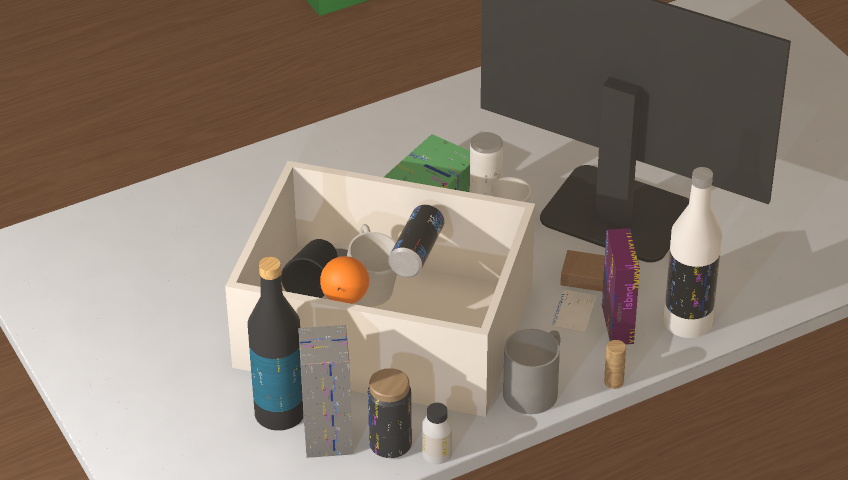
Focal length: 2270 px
If I'm looking through this camera, how far away is the can @ (x=485, y=161)? Roughly is fine.
Around 12 feet
Would you say the cup @ (x=308, y=268) lies more than 5 feet from where the camera is? Write 1 for yes and 0 for no.
1
Camera distance of the mug @ (x=531, y=370)? Roughly is fine.
Around 11 feet
distance camera the card @ (x=574, y=310)
Roughly is fine.
Around 12 feet
Estimate the depth separation of pixel (x=467, y=6) relative to pixel (x=543, y=331). Roughly is fine.
Around 7 feet
Is it pixel (x=12, y=322) or pixel (x=173, y=133) that's farther from the camera?
Pixel (x=173, y=133)
